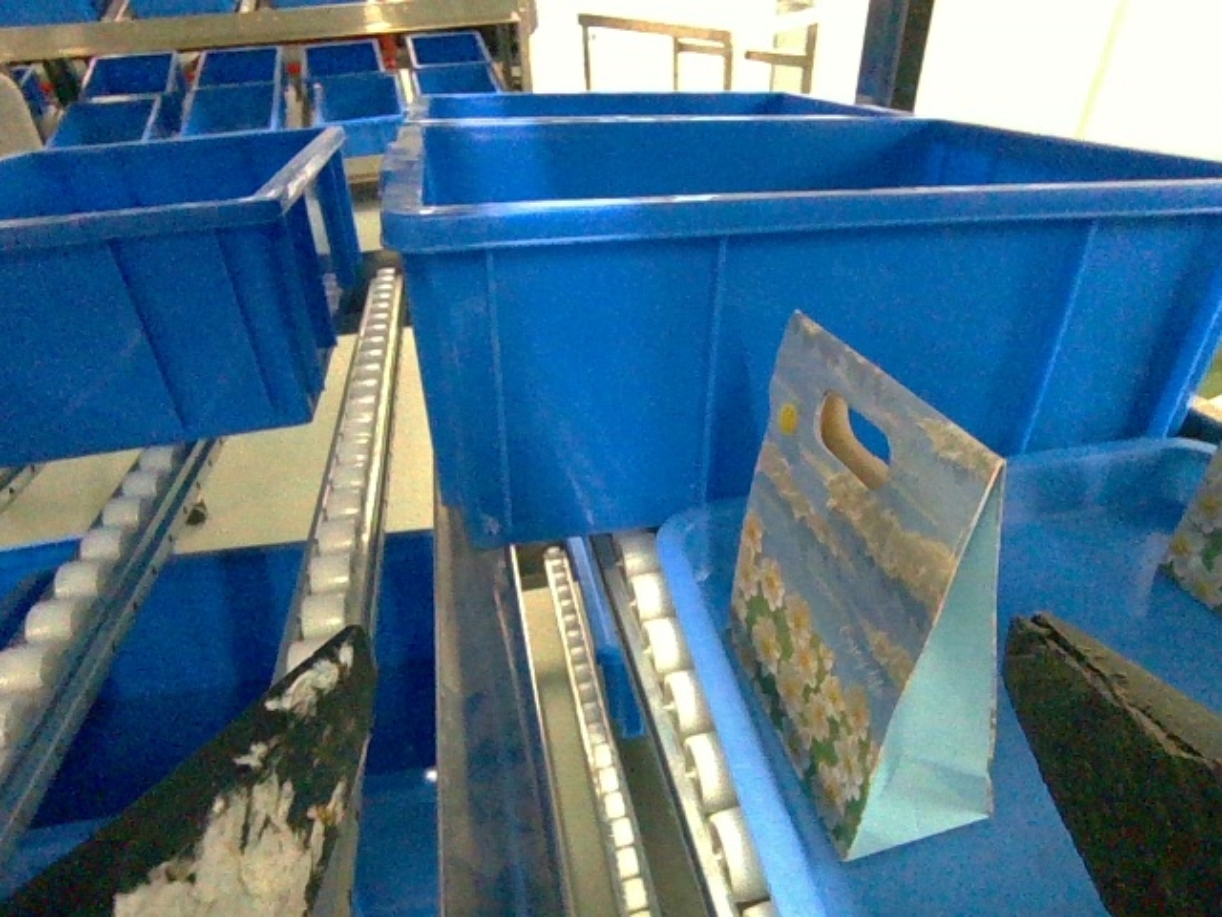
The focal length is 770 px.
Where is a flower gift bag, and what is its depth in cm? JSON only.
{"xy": [863, 621], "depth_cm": 24.5}
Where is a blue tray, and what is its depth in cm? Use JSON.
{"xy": [1093, 514], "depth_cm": 44.3}
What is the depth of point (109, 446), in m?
0.56
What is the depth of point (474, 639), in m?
0.35
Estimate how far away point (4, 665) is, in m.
0.38
